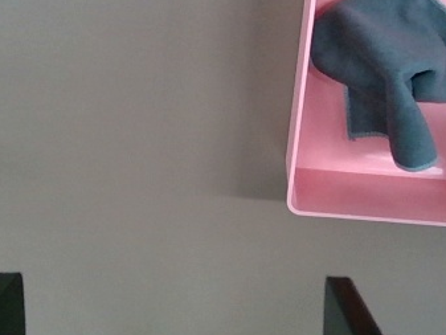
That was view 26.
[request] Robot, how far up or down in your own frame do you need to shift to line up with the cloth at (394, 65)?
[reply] Up by 5.6 cm.
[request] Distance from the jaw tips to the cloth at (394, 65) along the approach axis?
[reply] 32.2 cm.
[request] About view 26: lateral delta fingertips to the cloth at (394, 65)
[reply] Right by 18.5 cm.
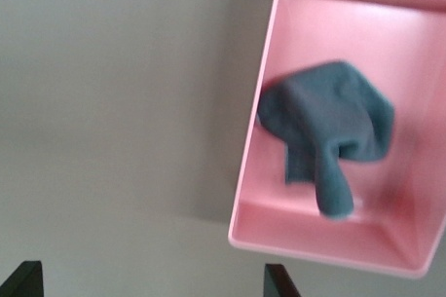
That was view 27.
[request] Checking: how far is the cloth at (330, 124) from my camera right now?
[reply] 43.7 cm.
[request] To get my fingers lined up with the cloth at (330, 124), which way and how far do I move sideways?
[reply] Right by 18.7 cm.
